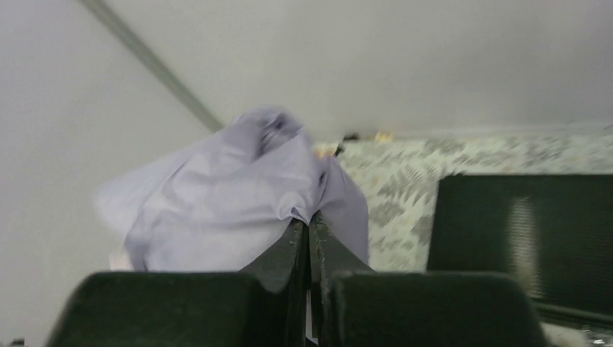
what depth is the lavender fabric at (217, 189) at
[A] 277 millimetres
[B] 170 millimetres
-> B
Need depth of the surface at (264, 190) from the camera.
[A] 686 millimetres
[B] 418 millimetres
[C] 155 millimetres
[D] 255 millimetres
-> C
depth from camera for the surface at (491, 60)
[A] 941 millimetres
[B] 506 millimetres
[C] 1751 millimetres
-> B
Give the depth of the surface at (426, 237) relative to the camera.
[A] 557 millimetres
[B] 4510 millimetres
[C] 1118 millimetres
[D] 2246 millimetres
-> A
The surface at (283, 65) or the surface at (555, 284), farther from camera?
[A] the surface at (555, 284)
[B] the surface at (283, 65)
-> B
